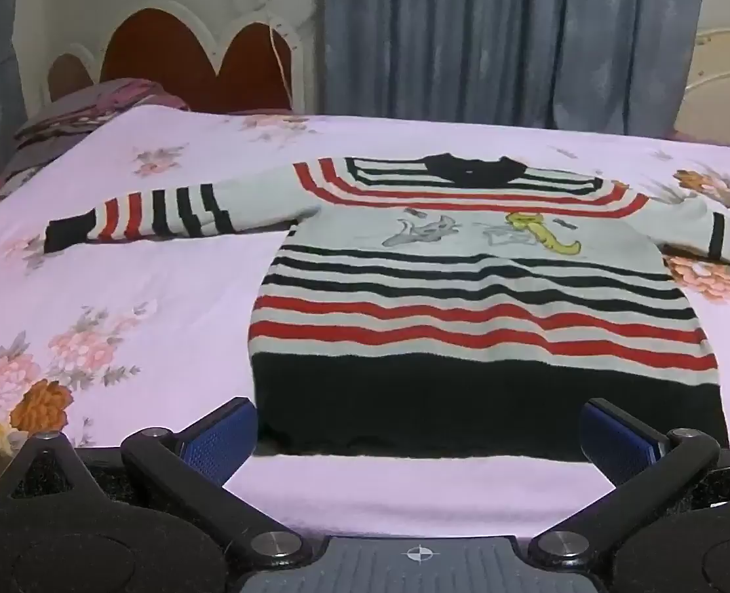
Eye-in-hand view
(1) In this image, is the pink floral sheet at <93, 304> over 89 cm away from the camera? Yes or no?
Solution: no
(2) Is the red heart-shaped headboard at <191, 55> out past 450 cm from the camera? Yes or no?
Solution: no
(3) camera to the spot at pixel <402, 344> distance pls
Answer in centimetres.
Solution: 46.8
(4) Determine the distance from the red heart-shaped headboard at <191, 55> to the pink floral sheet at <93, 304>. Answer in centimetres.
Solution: 181.4
